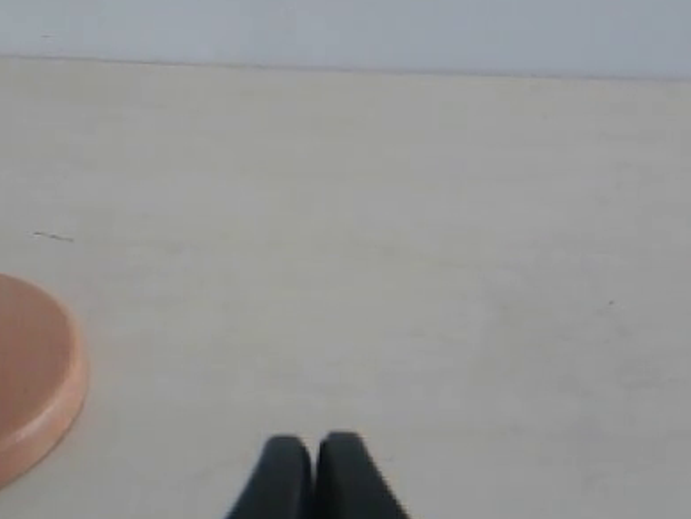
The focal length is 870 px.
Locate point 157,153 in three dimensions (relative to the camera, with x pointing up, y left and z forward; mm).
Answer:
(66, 118, 544)

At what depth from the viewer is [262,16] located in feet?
2.105

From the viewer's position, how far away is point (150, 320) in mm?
408

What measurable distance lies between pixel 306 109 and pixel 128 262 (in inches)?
8.37

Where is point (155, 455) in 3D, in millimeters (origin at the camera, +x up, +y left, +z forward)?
(-77, 74, 340)

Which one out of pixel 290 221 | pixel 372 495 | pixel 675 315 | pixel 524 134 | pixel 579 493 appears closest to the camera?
pixel 372 495

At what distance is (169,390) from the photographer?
371 millimetres

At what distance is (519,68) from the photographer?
0.675 metres

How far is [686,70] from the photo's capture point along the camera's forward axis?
682 millimetres

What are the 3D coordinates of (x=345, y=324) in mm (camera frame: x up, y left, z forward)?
(-31, 0, 414)

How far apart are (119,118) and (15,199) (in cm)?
11.5

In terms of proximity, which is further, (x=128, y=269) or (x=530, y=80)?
(x=530, y=80)

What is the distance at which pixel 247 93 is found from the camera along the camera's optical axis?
0.627 metres

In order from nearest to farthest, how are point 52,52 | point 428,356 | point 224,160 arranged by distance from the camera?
1. point 428,356
2. point 224,160
3. point 52,52

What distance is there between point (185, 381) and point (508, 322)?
6.17 inches

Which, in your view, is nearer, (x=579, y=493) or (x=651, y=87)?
(x=579, y=493)

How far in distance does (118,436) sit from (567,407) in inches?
7.39

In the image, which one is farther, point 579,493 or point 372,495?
point 579,493

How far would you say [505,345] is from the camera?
40.9 cm

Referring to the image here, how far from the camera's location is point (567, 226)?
50.1 cm

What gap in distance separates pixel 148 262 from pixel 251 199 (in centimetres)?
8.2

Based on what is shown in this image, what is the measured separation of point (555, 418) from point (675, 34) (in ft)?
1.334

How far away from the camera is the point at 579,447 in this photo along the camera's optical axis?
0.359 metres
